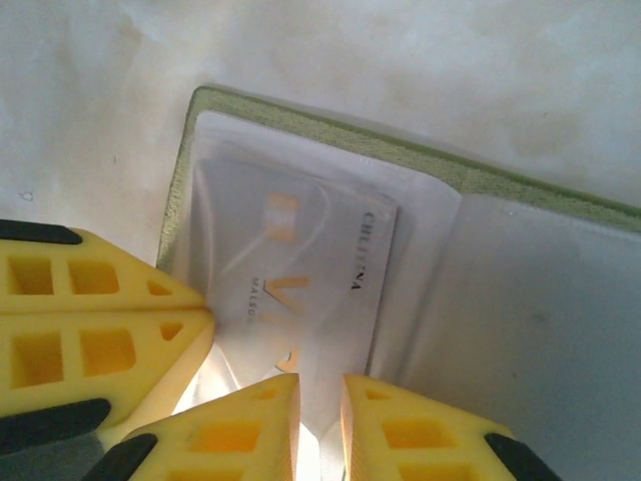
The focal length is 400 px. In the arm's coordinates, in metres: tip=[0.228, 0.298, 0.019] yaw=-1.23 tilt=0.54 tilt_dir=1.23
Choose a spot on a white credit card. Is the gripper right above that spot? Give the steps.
White credit card: at (322, 272)
Going straight down, the gripper lands at: (328, 388)
Offset right in the image ≈ -0.001 m
Offset up in the image ≈ 0.029 m
Image right, in the arm's axes = (cos(yaw), sin(yaw)) = (cos(-1.23), sin(-1.23)) = (0.334, -0.942)
Image up, in the arm's axes = (-sin(yaw), cos(yaw)) = (0.942, 0.334)
Move = offset right × image right + offset up × image up = -0.001 × (0.334, -0.942) + 0.029 × (0.942, 0.334) = (0.027, 0.011) m
New position = tip + move = (0.228, 0.298) + (0.027, 0.011) = (0.255, 0.309) m
Length of the move = √(0.027² + 0.011²) = 0.029 m
Lined up (within 0.02 m)? 0.029 ≥ 0.02, so no
